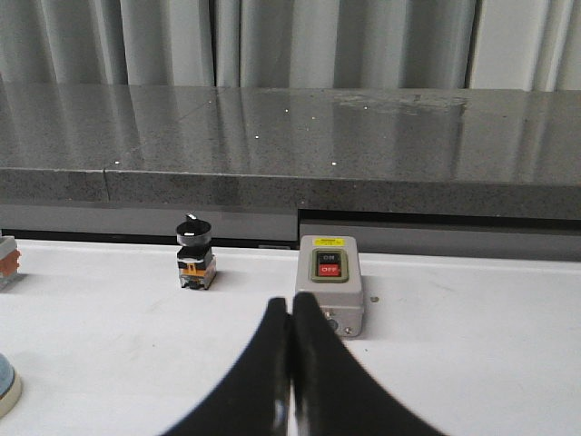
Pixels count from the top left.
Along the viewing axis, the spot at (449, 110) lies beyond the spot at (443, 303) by 15.0 in.
